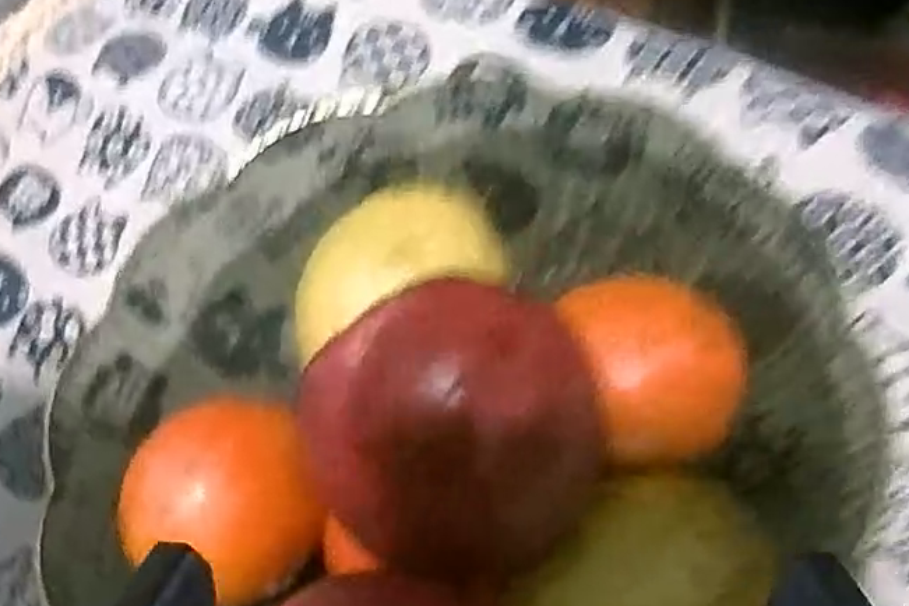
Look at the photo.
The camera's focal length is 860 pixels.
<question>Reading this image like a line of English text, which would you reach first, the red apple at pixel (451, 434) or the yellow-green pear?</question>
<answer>the red apple</answer>
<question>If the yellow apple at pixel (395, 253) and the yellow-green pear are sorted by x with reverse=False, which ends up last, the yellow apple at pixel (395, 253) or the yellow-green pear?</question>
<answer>the yellow-green pear</answer>
